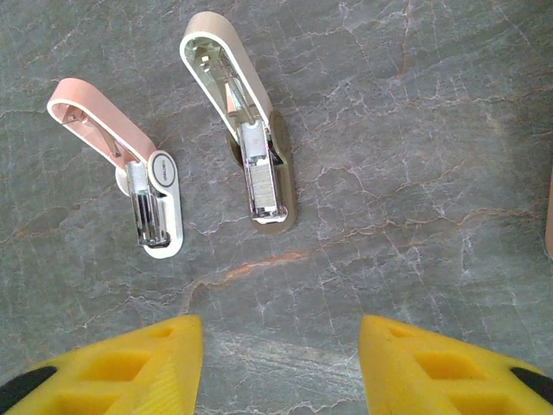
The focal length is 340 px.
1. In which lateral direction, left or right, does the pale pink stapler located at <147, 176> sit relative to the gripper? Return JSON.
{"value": "left"}
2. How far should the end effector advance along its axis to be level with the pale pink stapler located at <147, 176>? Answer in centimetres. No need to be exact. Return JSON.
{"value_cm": 12}
